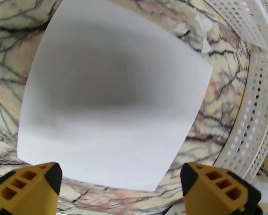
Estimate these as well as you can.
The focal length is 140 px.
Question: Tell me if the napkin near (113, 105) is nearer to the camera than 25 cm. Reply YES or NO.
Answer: YES

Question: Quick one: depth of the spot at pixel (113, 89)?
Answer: approx. 13.3 cm

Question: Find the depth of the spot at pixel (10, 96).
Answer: approx. 11.0 cm

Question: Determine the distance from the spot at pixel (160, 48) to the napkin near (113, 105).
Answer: approx. 7.6 cm

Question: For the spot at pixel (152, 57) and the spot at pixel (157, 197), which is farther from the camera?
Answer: the spot at pixel (157, 197)

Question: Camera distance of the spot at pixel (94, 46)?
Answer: approx. 12.0 cm

